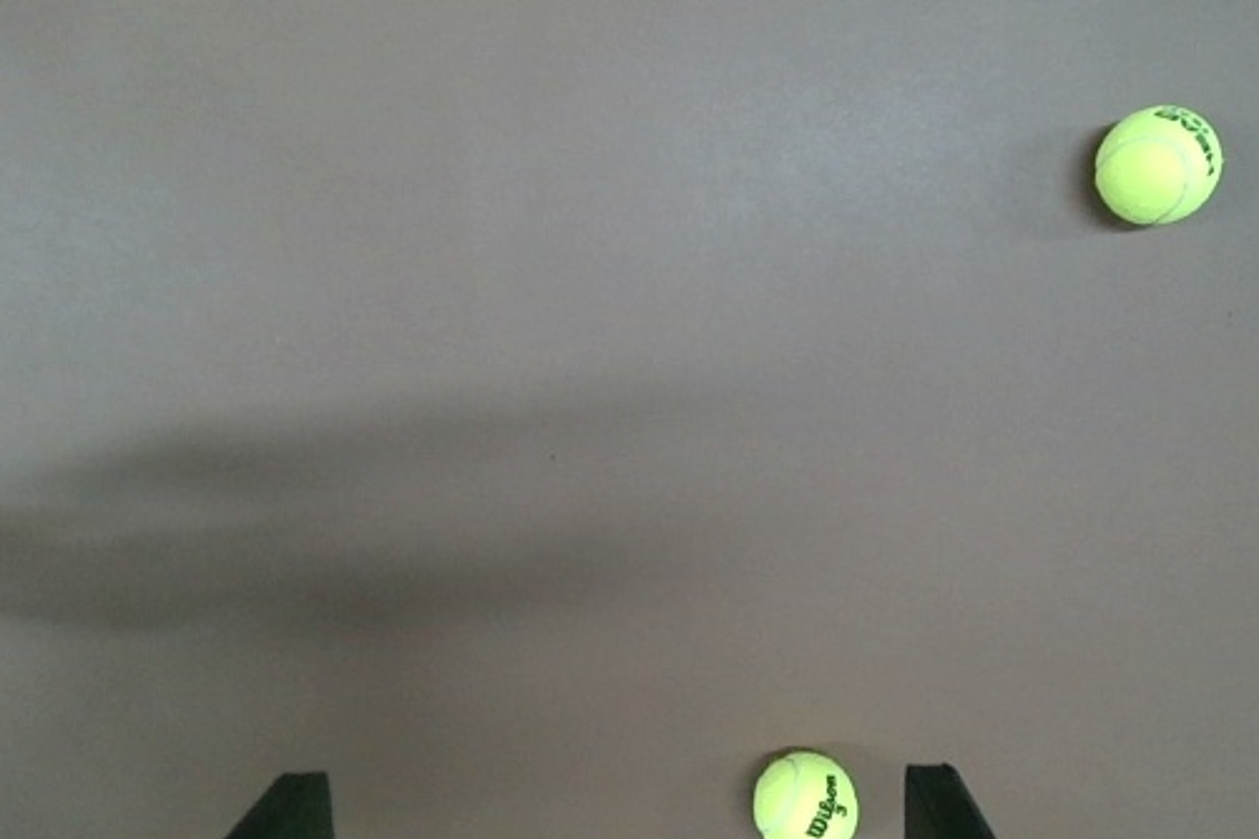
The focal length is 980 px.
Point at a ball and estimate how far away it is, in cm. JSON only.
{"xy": [805, 805], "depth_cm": 61.8}
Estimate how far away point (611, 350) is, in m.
0.62
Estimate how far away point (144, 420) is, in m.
0.63
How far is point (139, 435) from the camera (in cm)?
63.5
